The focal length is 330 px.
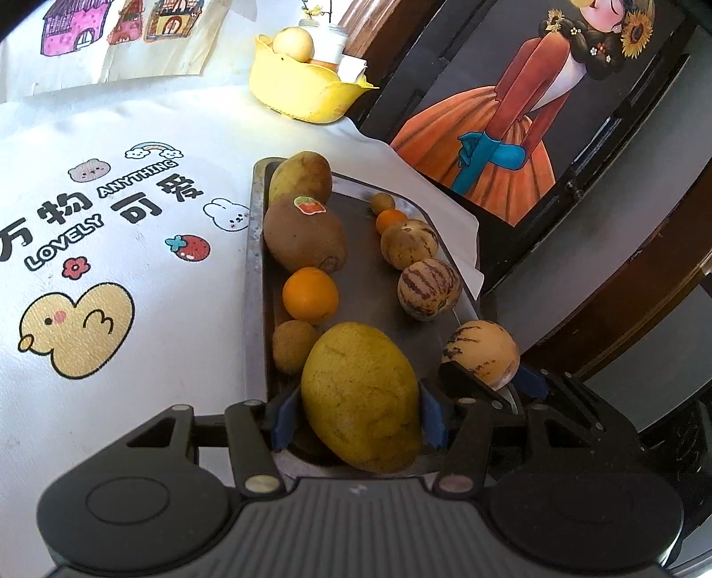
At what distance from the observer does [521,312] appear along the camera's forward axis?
132.8cm

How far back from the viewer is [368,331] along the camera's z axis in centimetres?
14.2

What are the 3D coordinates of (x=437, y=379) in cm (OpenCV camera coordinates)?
(5.6, 5.1, 22.7)

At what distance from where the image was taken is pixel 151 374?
13.3 centimetres

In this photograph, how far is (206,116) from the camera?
323 millimetres

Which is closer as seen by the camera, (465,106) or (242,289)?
(242,289)

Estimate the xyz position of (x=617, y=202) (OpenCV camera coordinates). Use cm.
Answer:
(107.0, -43.3, 100.4)

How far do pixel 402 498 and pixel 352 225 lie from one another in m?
0.278

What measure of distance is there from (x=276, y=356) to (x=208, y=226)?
0.118m

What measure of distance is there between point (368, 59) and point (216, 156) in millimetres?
429

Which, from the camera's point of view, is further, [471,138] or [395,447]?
[471,138]

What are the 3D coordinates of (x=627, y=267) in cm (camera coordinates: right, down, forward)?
(74.6, -11.0, 68.7)

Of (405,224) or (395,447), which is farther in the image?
(405,224)

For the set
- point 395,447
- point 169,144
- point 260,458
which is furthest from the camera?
point 169,144

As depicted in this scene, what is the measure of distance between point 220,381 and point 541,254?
1.574 metres

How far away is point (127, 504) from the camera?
4.3cm

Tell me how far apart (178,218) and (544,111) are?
3.319ft

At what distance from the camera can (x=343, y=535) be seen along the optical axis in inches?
1.80

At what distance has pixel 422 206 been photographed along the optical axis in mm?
452

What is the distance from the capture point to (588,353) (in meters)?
0.699

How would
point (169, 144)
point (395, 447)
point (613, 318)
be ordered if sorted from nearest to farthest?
point (395, 447), point (169, 144), point (613, 318)

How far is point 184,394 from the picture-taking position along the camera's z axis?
0.448 feet

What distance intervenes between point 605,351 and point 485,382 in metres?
0.693
